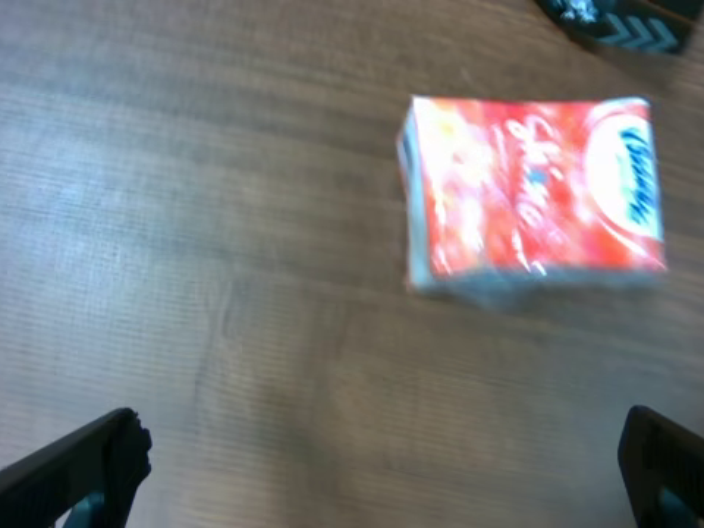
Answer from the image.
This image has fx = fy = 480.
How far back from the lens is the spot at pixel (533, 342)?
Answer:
The depth is 6.2 inches.
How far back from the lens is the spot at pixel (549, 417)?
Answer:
The depth is 6.1 inches.
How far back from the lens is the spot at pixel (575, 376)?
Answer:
The depth is 6.2 inches.
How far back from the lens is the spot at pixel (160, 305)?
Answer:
The depth is 6.0 inches.
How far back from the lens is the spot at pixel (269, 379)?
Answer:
The depth is 6.0 inches.
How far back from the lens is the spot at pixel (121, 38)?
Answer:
The depth is 6.3 inches.
